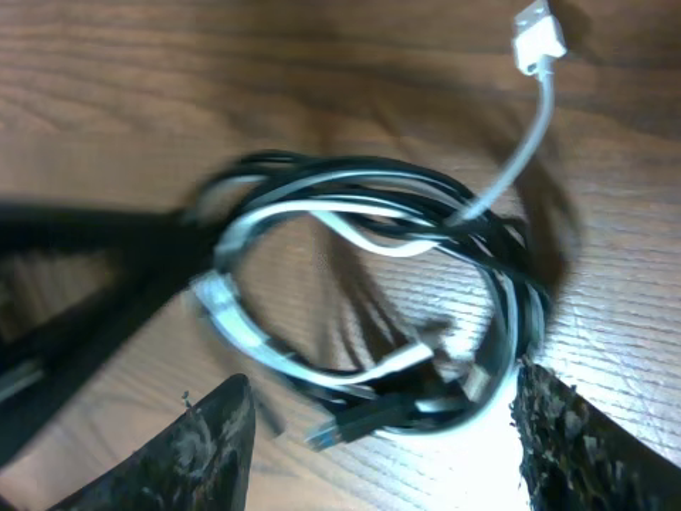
From where the picture was taken, point (598, 156) is about fifteen centimetres away.
The distance from the camera to point (571, 119) is fifteen centimetres.
In the comparison between point (158, 301) and point (541, 443), the closer to the camera is point (541, 443).
Point (60, 219) appears at a camera distance of twelve centimetres.
Point (485, 233) sits fifteen centimetres from the camera.
The camera is separated from point (305, 81) by twenty-one centimetres.
The 3D distance between point (60, 219) and point (598, 156) comes to sixteen centimetres.
